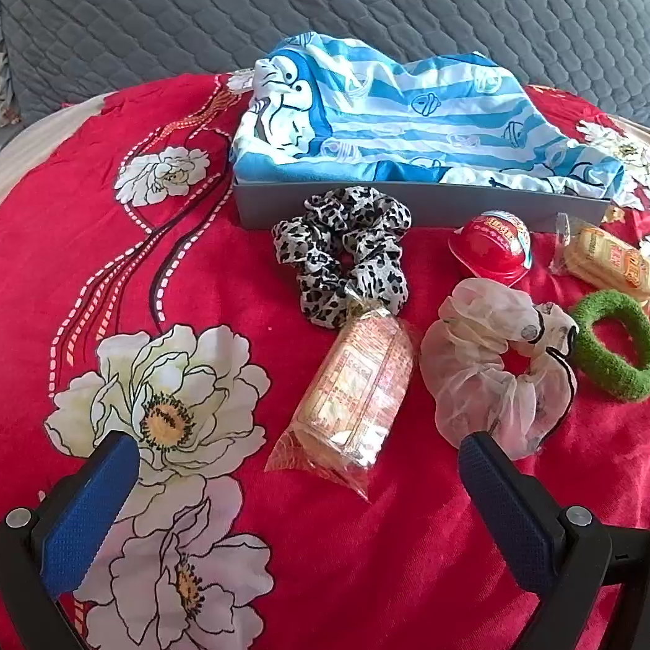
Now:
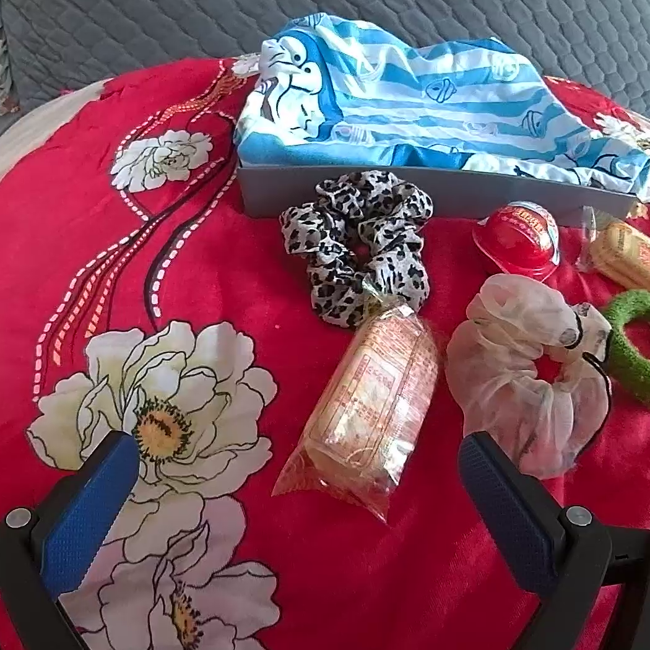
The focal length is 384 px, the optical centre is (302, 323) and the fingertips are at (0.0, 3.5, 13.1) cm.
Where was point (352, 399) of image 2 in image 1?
[334, 388]
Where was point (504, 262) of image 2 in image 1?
[477, 267]
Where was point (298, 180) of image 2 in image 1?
[288, 196]
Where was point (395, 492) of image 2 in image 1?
[374, 470]
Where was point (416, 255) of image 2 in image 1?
[395, 262]
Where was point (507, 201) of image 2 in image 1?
[482, 211]
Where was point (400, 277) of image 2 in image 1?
[380, 282]
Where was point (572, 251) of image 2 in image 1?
[546, 255]
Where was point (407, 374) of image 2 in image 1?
[383, 367]
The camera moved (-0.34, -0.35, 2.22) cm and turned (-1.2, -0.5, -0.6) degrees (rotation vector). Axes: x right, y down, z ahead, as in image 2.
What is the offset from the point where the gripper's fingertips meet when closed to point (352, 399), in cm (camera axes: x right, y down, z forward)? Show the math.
Same point in image 1: (334, 388)
Lens distortion: small
Without the rotation = (334, 388) rotated by (1.2, 0.5, 0.6) degrees = (337, 380)
Parallax in y = 380 - 399 = -19 px
Pixels from centre = 380 - 323 = 57 px
Depth = (focal length × move down - pixels from centre × move ahead) / parallax = (384 × (-0.35) - 57 × 2.22) / (-19) = (-134.4 - 126.54) / (-19) = -260.94 / (-19) = 13.7 cm
Right of the camera = (x - centre x) × depth / focal length = (352 - 302) × 13.7 / 384 = 1.8 cm
Down from the camera = (y - centre y) × depth / focal length = (399 - 323) × 13.7 / 384 = 2.7 cm
Offset = (right, down, depth) - fingertips = (1.8, 2.7, 13.7) - (0.0, 3.5, 13.1) = (1.8, -0.8, 0.6) cm
Would the fingertips close on that exact spot? maybe
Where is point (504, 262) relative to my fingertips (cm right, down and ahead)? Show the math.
Same point in image 1: (477, 267)
Lens distortion: too large to triangulate
Depth by eye ≈ 18.4 cm
Right of the camera ≈ 10.9 cm
Down from the camera ≈ -3.3 cm
Offset = (right, down, depth) - fingertips = (10.9, -3.3, 18.4) - (0.0, 3.5, 13.1) = (10.9, -6.8, 5.3) cm
Would the fingertips close on that exact spot? no
